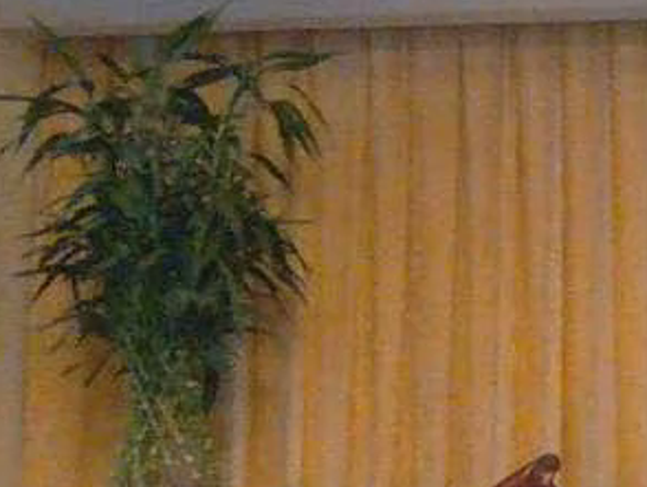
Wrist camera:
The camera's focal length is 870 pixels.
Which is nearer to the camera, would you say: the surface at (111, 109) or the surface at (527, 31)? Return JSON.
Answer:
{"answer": "surface at (111, 109)"}
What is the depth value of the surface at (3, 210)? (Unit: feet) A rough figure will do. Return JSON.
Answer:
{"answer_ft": 10}
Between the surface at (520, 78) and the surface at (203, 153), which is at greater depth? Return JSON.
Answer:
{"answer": "surface at (520, 78)"}
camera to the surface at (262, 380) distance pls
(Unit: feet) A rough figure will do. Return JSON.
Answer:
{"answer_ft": 10}
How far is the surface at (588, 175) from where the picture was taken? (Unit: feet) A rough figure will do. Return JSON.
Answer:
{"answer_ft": 9}
